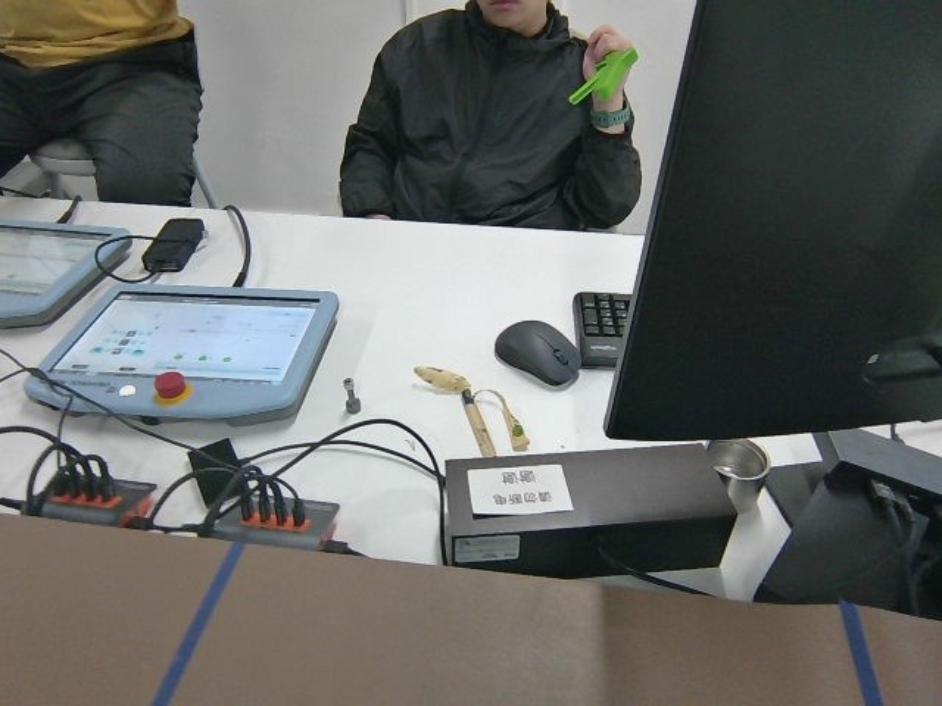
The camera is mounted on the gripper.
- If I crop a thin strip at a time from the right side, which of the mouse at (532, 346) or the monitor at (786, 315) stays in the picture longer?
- The mouse.
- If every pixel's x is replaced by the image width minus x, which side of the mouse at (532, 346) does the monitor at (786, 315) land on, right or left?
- Left.
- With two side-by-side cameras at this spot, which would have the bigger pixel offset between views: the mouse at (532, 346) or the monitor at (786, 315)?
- The monitor.
